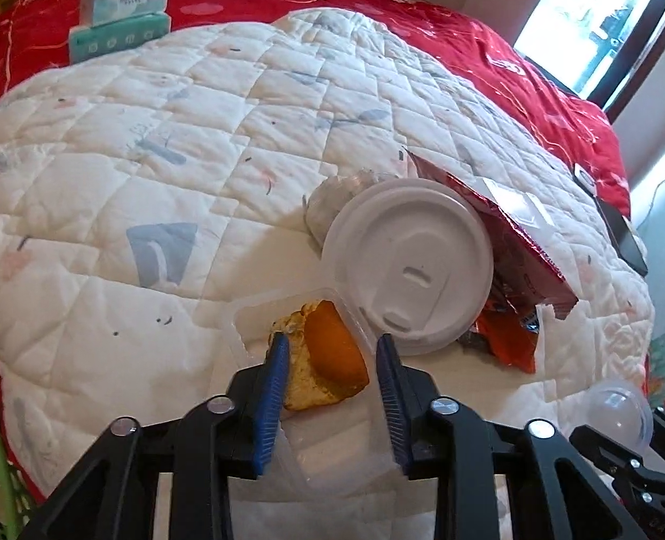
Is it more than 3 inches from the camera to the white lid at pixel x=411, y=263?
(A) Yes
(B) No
A
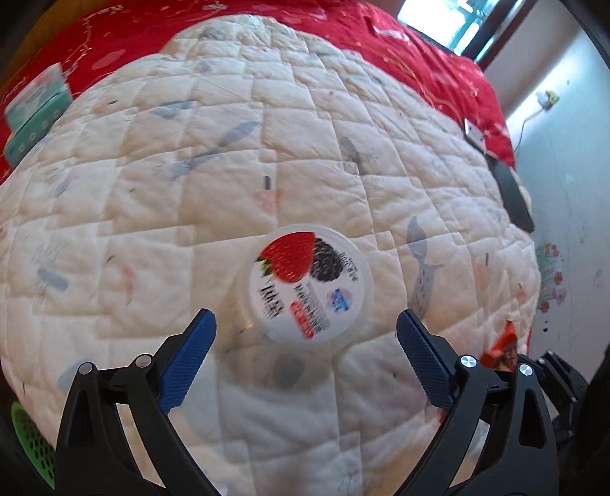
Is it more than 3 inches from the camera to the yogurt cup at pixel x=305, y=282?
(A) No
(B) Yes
B
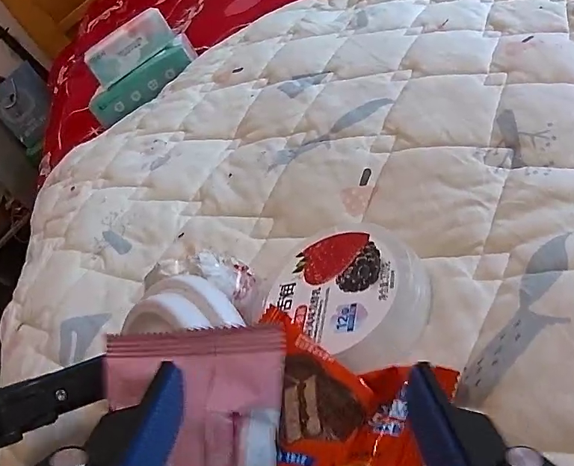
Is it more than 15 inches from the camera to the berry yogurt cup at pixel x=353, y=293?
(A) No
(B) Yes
A
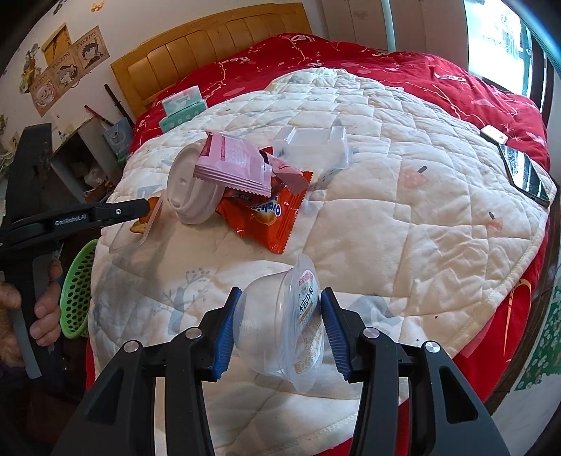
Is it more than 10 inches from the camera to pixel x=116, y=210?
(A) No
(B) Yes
A
